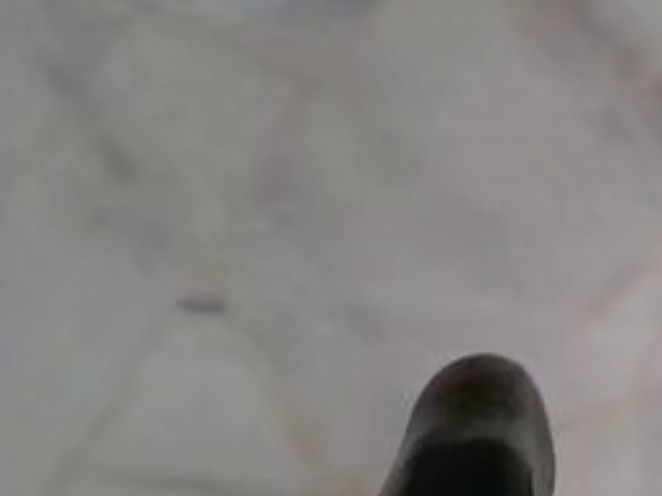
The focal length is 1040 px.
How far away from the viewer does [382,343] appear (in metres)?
0.706

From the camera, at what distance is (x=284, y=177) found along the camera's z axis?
76.8 centimetres

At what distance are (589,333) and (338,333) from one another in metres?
0.171

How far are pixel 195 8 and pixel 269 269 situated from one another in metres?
0.233

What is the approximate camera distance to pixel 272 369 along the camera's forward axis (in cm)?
71.6

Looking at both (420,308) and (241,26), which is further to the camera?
(241,26)

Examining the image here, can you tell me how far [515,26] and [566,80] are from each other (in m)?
0.061

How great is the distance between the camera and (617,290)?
686 mm

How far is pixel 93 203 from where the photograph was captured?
80.0cm

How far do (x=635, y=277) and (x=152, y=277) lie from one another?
339 millimetres

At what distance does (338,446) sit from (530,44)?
1.072ft

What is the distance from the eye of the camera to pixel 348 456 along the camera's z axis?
0.686m

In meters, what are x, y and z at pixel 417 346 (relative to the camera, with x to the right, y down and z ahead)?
(0.059, 0.067, 0.700)

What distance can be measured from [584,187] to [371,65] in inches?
7.41

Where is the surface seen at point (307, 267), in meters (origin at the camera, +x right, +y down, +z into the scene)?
(-0.015, 0.014, 0.736)

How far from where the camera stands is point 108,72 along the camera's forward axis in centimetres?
84.5

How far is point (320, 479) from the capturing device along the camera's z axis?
68.5 cm

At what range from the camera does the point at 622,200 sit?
707 millimetres

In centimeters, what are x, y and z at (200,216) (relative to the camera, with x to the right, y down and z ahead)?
(-9.1, -2.1, 77.1)
